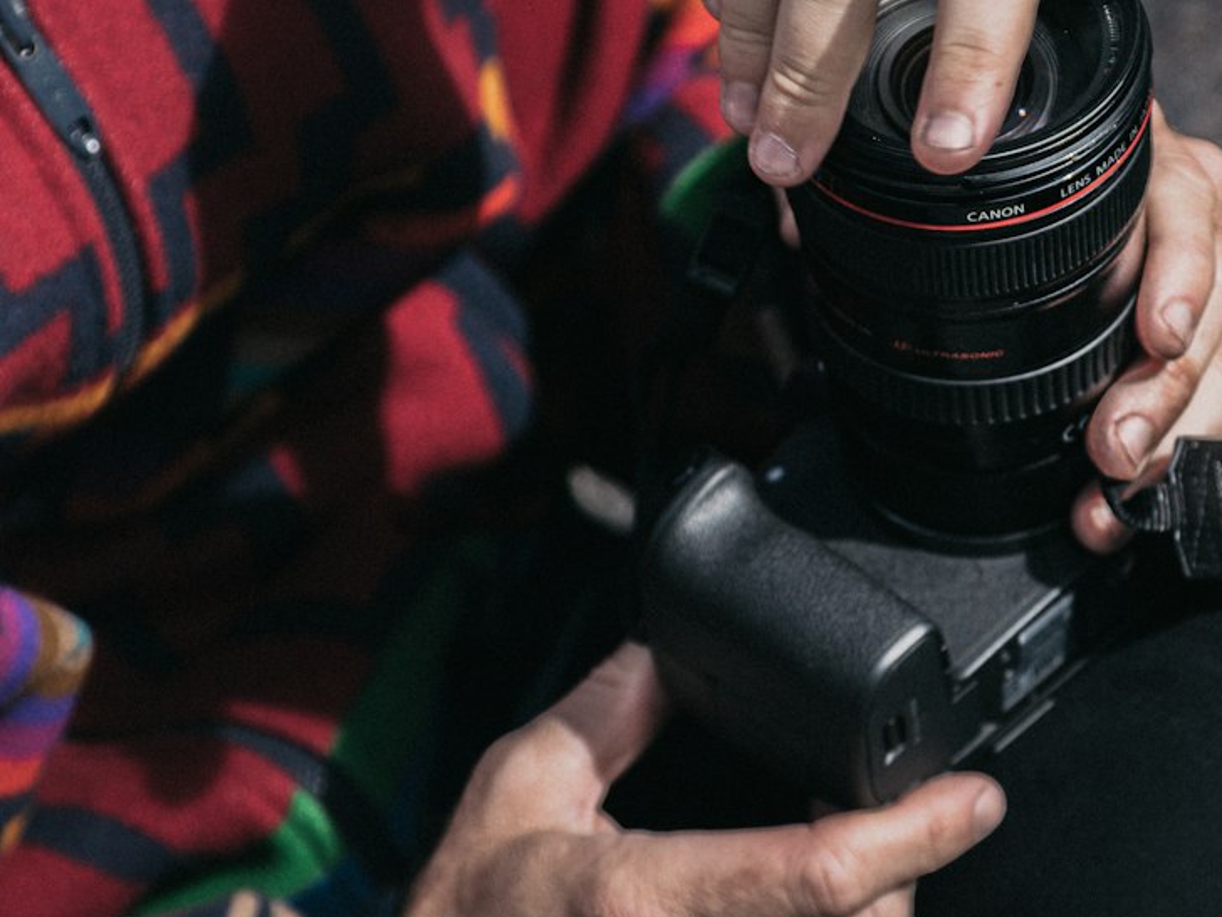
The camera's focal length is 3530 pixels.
the camera grip at pixel (791, 644) width, estimated: 5.0 cm
the lens zoom ring at pixel (967, 251) len: 6.6 cm
